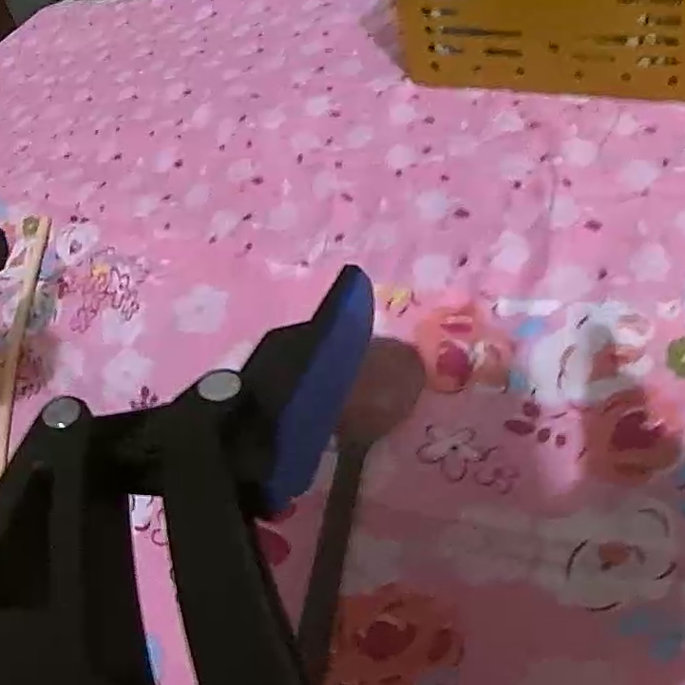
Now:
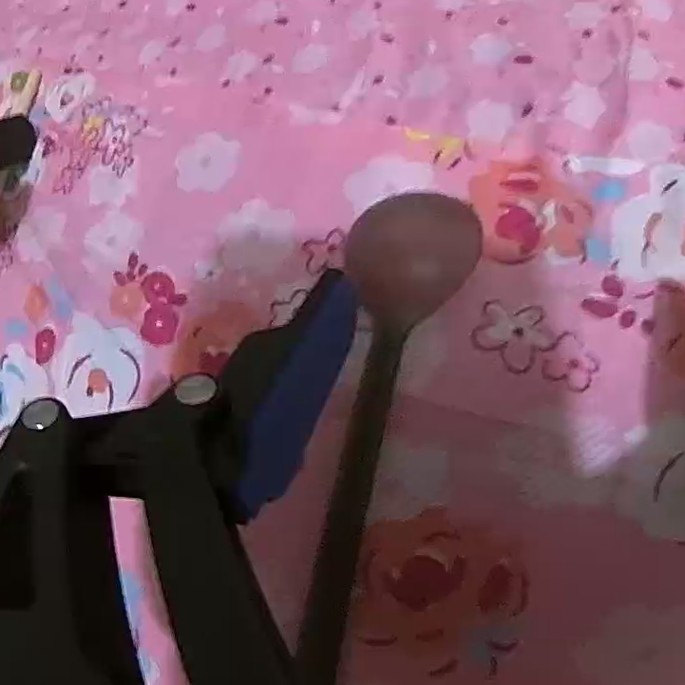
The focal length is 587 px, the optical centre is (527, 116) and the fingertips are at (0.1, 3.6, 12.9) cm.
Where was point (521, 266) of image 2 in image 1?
[457, 394]
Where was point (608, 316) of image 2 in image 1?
[528, 433]
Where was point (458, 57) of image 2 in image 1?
[406, 213]
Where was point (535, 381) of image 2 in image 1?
[468, 486]
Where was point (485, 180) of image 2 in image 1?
[428, 324]
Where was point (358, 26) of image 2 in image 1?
[322, 185]
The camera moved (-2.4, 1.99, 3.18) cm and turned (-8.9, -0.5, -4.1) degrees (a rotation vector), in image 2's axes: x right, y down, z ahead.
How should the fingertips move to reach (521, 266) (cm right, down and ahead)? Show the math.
In image 1: (457, 394)
Lens distortion: too large to triangulate
Depth by eye: about 14.4 cm
Right of the camera = (x - centre x) * depth / focal length = (521 - 527) * 14.4 / 587 = -0.1 cm
Down from the camera = (y - centre y) * depth / focal length = (266 - 116) * 14.4 / 587 = 3.7 cm
From the fingertips = (right, down, depth) - fingertips = (-0.1, 3.7, 14.4) - (0.1, 3.6, 12.9) = (-0.2, 0.1, 1.5) cm
Between the fingers? maybe
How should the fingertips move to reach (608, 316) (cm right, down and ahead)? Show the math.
In image 1: (528, 433)
Lens distortion: too large to triangulate
Depth by eye: about 13.4 cm
Right of the camera: about 1.9 cm
Down from the camera: about 4.8 cm
From the fingertips = (right, down, depth) - fingertips = (1.9, 4.8, 13.4) - (0.1, 3.6, 12.9) = (1.8, 1.2, 0.5) cm
Between the fingers? maybe
